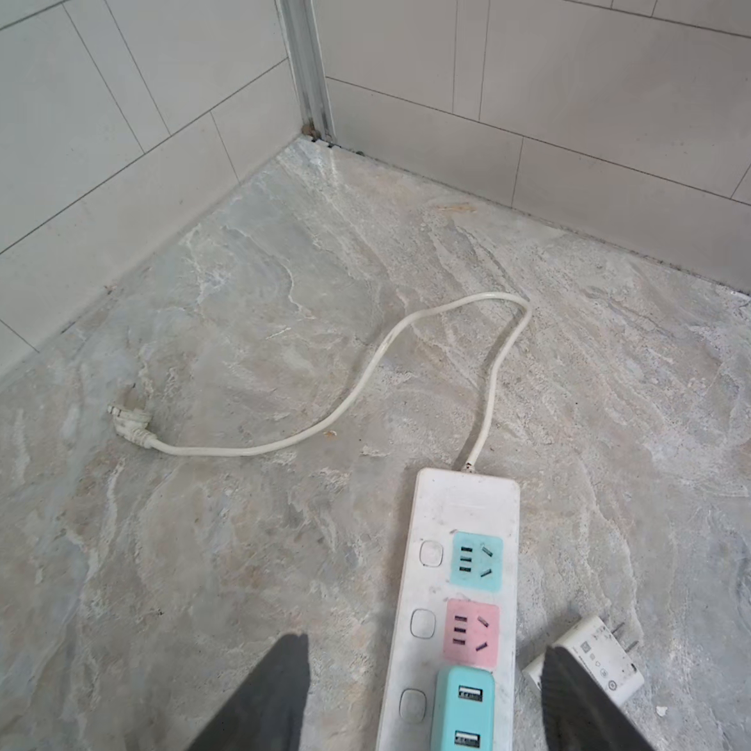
To aim straight at the teal plug located at (464,716), how far up or down in the tool frame should the gripper travel? Measure in mm. A rough figure will do. Digits only. Positive means down.
Answer: 140
Would the gripper still be short of the power strip located at (460,564) after advancing 120 millimetres in the direction it points? Write 1 for yes and 0 for no.
Answer: 1
The teal plug located at (464,716) sits on which side of the fingers, left or right?
Answer: right
